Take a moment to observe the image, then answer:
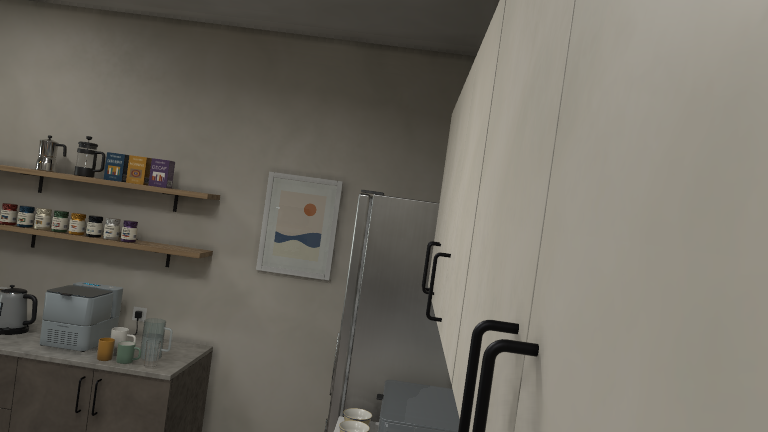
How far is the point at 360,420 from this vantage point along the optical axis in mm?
2201

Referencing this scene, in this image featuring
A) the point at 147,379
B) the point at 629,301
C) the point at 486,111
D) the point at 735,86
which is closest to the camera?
the point at 735,86

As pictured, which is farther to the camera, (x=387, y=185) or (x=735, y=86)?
(x=387, y=185)

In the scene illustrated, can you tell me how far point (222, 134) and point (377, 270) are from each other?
1347mm

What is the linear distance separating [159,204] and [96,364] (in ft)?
3.131

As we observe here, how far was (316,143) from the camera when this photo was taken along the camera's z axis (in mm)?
3183

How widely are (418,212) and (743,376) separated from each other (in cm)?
229.1

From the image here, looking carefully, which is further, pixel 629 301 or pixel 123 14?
pixel 123 14

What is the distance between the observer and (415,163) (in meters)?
3.158

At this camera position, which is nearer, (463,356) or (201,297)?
(463,356)

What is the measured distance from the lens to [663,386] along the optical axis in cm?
23.2

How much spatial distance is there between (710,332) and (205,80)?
331.5cm

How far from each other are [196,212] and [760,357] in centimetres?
326.8

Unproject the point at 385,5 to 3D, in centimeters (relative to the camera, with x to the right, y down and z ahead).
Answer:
(0.7, -94.9, 254.6)

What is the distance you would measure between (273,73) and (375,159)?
0.756 metres

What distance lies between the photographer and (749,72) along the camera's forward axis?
0.659 ft

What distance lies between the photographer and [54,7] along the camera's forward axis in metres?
3.249

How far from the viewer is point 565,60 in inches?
18.90

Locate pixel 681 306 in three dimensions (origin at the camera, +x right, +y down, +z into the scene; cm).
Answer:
(11.9, 3.6, 22.6)

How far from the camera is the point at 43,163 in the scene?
3.088 metres

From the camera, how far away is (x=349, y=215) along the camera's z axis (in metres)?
3.177

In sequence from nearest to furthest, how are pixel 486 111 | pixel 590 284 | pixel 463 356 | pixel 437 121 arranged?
pixel 590 284 → pixel 463 356 → pixel 486 111 → pixel 437 121

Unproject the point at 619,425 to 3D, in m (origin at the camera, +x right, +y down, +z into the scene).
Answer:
(0.112, 0.100, 0.269)
